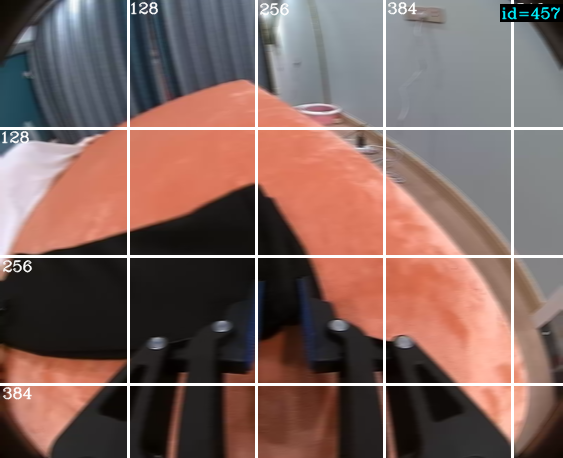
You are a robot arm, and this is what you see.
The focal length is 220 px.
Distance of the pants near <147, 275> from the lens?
14.0 centimetres
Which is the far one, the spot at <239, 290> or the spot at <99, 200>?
The spot at <99, 200>
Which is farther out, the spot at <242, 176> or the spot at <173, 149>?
The spot at <173, 149>
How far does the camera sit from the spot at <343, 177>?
20.1 centimetres
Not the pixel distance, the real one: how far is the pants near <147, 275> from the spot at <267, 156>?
18.3 centimetres
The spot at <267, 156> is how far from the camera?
24.9 centimetres
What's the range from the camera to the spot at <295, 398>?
8.3 centimetres
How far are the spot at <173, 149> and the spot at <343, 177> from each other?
30.1 centimetres
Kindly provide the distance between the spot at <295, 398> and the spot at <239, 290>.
7.1 centimetres
